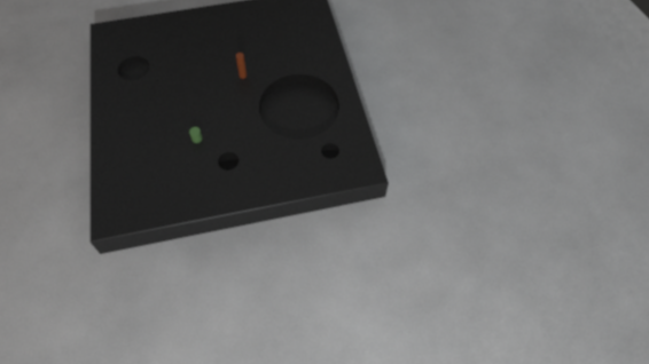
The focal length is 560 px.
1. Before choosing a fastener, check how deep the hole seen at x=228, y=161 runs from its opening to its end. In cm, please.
1.2 centimetres.
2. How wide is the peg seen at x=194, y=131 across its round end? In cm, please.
0.6 centimetres.
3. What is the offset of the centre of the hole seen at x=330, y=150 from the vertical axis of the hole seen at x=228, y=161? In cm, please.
6.3 centimetres.
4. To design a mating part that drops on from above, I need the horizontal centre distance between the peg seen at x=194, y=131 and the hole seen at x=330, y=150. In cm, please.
8.5 centimetres.
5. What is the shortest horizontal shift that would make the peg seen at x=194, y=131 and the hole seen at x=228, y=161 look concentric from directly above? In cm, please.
2.7 centimetres.
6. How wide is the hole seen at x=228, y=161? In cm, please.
1.3 centimetres.
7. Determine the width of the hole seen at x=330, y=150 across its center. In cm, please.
1.2 centimetres.
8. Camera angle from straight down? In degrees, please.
28 deg.
